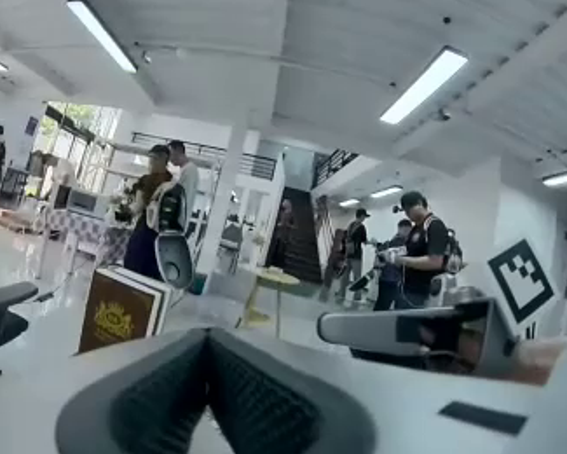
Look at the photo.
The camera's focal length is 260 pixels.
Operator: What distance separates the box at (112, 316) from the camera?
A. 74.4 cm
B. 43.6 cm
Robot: B.
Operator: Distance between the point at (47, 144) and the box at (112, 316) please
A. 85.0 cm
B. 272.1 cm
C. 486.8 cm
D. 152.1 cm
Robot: C.
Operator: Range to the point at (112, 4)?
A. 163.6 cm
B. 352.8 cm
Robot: A.
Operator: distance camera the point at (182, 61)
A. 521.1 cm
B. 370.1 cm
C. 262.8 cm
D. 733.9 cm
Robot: C.
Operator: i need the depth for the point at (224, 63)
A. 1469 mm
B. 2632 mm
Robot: B.
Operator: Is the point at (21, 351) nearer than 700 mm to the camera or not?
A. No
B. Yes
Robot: A.
